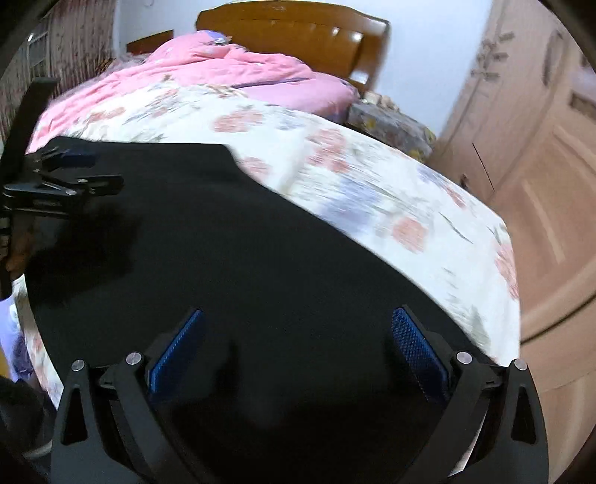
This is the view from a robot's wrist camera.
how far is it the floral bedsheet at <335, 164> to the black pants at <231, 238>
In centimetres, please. 19.1 cm
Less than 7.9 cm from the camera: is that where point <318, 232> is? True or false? false
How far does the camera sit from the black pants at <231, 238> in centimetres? 18.0 cm
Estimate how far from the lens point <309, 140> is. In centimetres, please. 33.0 cm
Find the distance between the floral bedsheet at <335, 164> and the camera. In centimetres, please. 29.9 cm
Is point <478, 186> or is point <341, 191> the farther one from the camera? point <478, 186>
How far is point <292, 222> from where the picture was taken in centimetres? 19.2 cm
